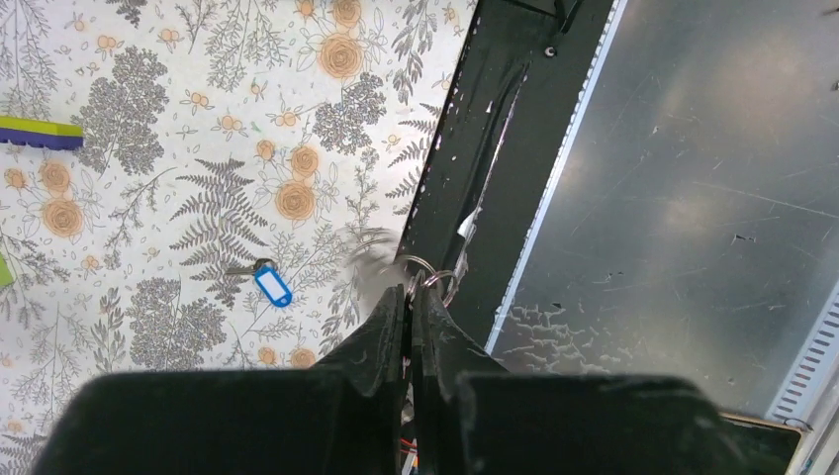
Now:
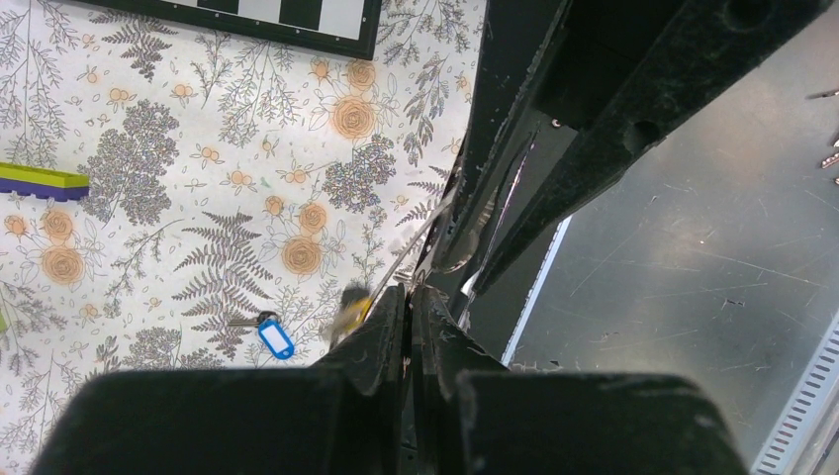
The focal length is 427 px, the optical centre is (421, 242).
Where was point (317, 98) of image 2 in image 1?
[303, 37]
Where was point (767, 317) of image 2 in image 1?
[780, 253]
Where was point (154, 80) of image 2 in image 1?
[140, 25]
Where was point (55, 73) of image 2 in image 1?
[43, 22]
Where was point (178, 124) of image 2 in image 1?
[166, 70]
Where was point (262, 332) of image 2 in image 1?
[259, 279]
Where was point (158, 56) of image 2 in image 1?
[143, 1]
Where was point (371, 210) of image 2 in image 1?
[363, 151]
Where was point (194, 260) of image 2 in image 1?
[189, 209]
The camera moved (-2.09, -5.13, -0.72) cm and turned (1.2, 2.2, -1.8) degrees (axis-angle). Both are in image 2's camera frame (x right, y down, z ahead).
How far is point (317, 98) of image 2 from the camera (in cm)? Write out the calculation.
Match in image 1: (303, 37)
Lens distortion: small
Without the rotation = (303, 37) rotated by (-1.2, -2.2, 1.8) degrees = (293, 42)
Disparity in y = 42 - 98 = -56 px
Pixels from centre = 42 - 242 = -200 px
Depth = (focal length × move down - pixels from centre × move ahead) / disparity = (427 × (-5.13) - (-200) × (-0.72)) / (-56) = (-2190.51 - 144) / (-56) = -2334.51 / (-56) = 41.7 cm
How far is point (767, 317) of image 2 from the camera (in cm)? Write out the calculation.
Match in image 1: (780, 253)
Lens distortion: small
Without the rotation = (780, 253) rotated by (-1.2, -2.2, 1.8) degrees = (753, 272)
Disparity in y = 272 - 317 = -45 px
Pixels from centre = 272 - 242 = 30 px
Depth = (focal length × move down - pixels from centre × move ahead) / disparity = (427 × (-5.13) - 30 × (-0.72)) / (-45) = (-2190.51 - (-21.6)) / (-45) = -2168.91 / (-45) = 48.2 cm
